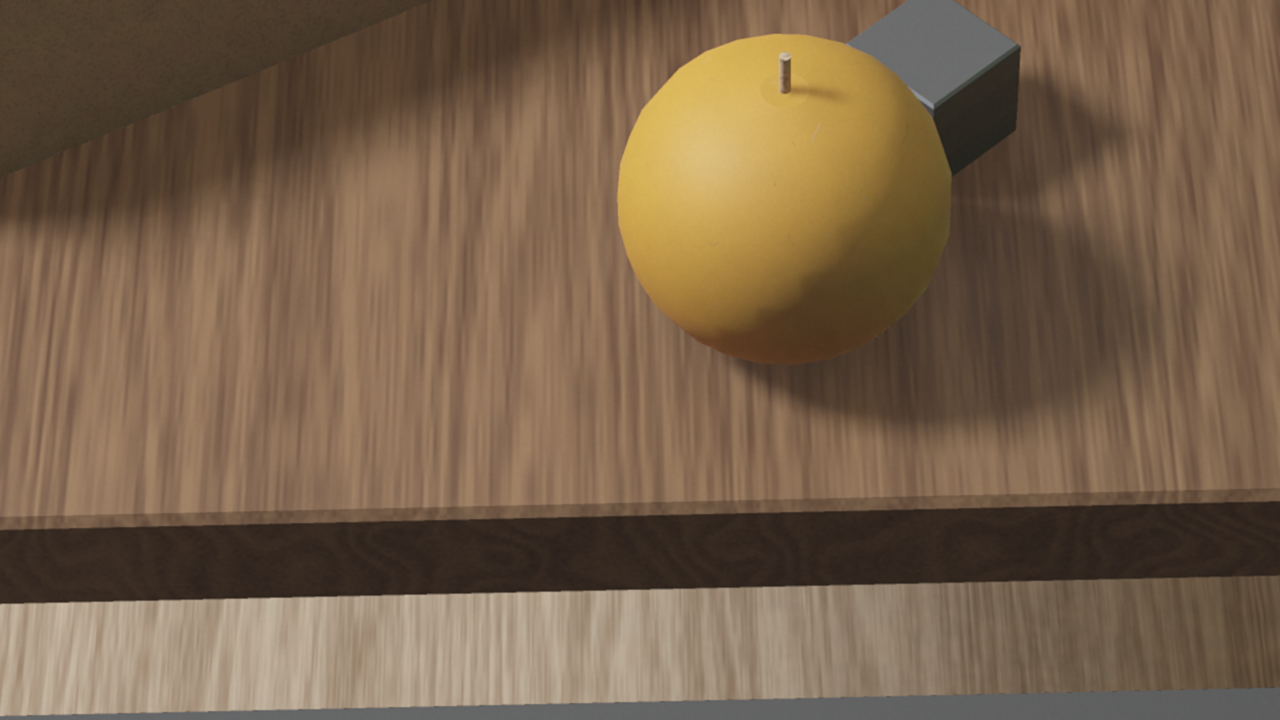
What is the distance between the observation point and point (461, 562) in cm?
98.1

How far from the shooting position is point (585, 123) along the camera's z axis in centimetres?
104.5

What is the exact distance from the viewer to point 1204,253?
3.327 feet

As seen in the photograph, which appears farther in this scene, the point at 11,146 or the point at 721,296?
the point at 11,146

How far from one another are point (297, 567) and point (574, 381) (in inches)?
2.91

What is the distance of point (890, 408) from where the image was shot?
3.233ft

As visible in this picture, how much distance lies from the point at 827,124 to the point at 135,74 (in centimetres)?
18.0

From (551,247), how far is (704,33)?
0.254 ft

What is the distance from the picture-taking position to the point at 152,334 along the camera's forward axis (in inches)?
39.55

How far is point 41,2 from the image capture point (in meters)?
1.007

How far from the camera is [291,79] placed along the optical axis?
1.057 metres

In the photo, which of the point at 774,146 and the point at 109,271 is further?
the point at 109,271

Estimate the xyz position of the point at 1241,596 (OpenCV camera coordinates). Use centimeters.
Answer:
(25.3, 9.9, 187.7)

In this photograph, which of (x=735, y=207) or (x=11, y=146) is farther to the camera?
(x=11, y=146)

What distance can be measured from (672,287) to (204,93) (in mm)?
150

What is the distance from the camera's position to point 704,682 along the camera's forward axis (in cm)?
185.4

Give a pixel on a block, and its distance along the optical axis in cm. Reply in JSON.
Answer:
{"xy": [951, 72], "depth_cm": 101.3}

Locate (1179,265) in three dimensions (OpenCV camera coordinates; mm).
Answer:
(122, -21, 1012)
